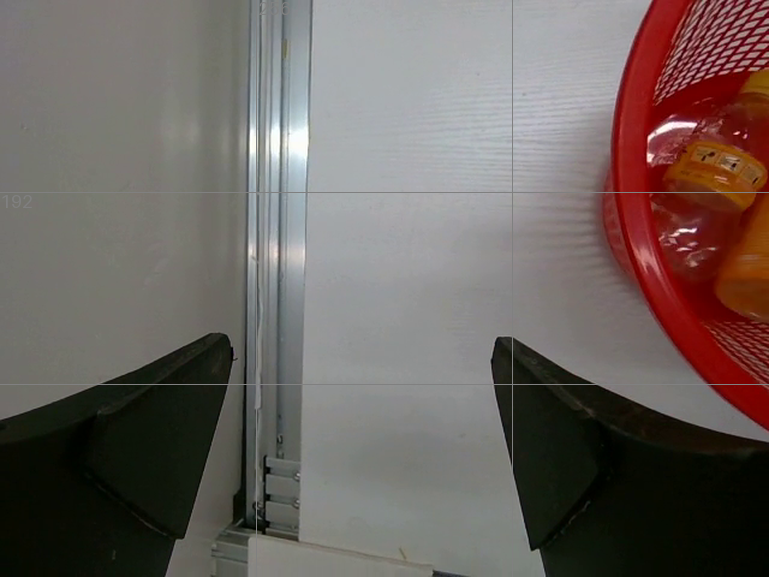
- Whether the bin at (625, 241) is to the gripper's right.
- Yes.
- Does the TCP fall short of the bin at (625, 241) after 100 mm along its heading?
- No.
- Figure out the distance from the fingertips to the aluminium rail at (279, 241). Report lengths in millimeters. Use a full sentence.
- Measured at the fingertips, my distance to the aluminium rail at (279, 241) is 338 mm.
